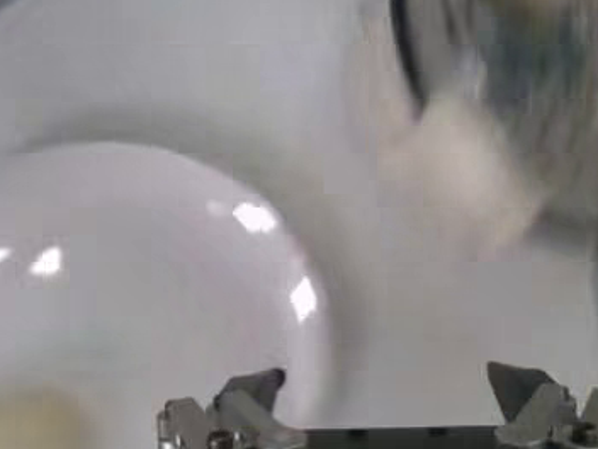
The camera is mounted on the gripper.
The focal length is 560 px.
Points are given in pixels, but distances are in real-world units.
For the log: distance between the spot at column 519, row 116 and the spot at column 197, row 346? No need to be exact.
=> 29 centimeters
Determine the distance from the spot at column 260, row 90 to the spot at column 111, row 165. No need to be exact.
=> 13 centimeters
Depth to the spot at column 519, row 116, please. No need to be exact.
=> 34 centimeters
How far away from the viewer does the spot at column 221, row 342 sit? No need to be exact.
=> 46 centimeters
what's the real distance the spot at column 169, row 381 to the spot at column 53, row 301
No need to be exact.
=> 10 centimeters
